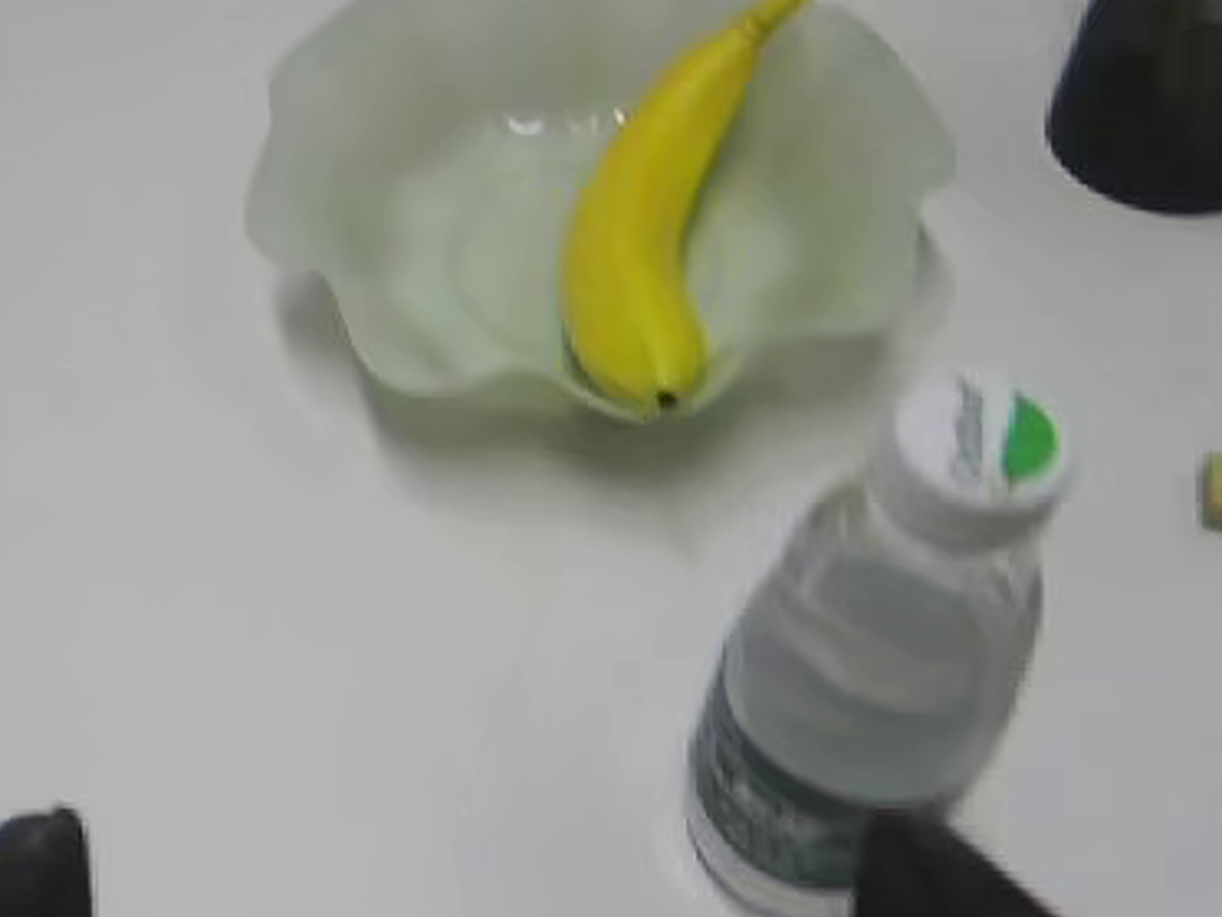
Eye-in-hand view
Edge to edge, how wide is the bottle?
5.3 cm

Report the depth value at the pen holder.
49.7 cm

